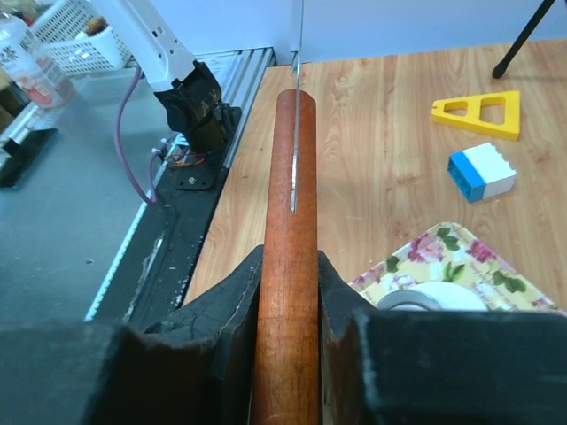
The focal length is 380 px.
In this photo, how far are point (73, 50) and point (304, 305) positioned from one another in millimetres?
1019

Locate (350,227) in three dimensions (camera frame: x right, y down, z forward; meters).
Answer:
(0.091, 0.021, 0.508)

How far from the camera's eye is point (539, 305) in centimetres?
38.2

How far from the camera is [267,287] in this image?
9.6 centimetres

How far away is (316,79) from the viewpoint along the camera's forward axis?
732mm

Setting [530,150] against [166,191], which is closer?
[530,150]

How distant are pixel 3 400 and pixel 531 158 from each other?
0.60 metres

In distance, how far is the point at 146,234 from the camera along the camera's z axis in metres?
0.59

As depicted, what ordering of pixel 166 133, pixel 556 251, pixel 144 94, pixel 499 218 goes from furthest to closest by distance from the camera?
pixel 144 94 → pixel 166 133 → pixel 499 218 → pixel 556 251

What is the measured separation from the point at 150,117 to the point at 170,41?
29.4 cm

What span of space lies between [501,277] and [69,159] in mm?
771

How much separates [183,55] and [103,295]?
352mm

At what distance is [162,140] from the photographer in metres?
0.72

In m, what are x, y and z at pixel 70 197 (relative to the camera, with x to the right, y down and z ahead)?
(-0.376, -0.028, 0.691)

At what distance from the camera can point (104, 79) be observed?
0.94 meters

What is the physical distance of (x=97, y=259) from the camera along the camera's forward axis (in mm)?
583

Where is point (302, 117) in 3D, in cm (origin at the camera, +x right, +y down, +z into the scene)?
(0.7, -3.2, 12.8)

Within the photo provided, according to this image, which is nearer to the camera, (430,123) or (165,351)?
(165,351)

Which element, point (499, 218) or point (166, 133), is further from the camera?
point (166, 133)

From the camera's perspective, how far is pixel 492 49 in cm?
65.5

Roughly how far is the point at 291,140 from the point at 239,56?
80.3 centimetres

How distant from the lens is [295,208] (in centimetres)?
10.7

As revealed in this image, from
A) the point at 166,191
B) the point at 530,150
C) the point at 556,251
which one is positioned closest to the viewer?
the point at 556,251
